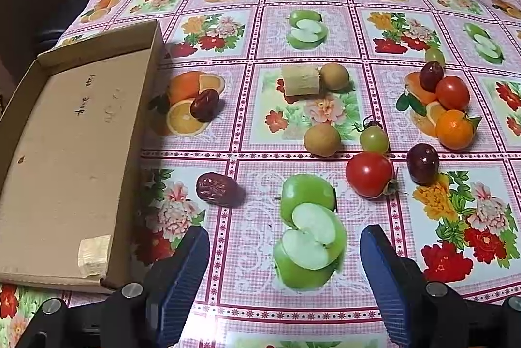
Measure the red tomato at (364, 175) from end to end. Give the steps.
Real size ≈ 3.3 cm
Edges: (347, 180), (393, 168)
Size in the image = √((393 - 347)² + (180 - 168)²) = 48 px
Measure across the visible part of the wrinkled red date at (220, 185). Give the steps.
Real size ≈ 2.2 cm
Edges: (215, 204), (223, 174)
Size in the image = √((223 - 215)² + (204 - 174)²) = 31 px
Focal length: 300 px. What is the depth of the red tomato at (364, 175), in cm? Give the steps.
Distance = focal length × real size / size in the image = 300 × 3.3 / 48 = 20.6 cm
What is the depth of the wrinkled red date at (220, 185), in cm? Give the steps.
Distance = focal length × real size / size in the image = 300 × 2.2 / 31 = 21.3 cm
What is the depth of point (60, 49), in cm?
30.1
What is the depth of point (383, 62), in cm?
29.8
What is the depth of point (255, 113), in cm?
26.5
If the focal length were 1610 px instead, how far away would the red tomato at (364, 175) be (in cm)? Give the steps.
Distance = focal length × real size / size in the image = 1610 × 3.3 / 48 = 110.7 cm
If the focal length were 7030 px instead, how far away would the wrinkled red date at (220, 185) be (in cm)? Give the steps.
Distance = focal length × real size / size in the image = 7030 × 2.2 / 31 = 498.9 cm
